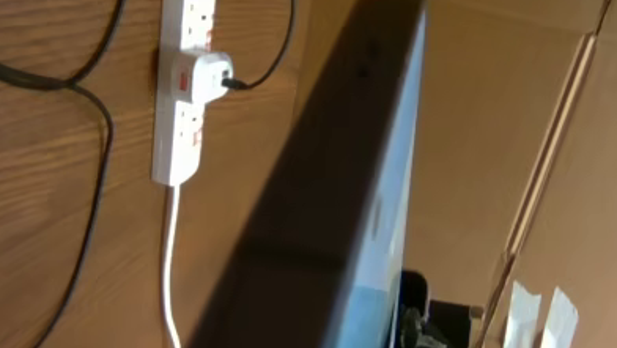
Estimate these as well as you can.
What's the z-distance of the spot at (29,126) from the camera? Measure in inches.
15.5
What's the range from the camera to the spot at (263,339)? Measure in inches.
2.0
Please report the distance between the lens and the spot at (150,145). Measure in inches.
21.4
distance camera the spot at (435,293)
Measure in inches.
36.8
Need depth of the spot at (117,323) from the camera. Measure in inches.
23.2
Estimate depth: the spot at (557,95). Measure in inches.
30.1
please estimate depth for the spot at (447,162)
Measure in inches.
33.7
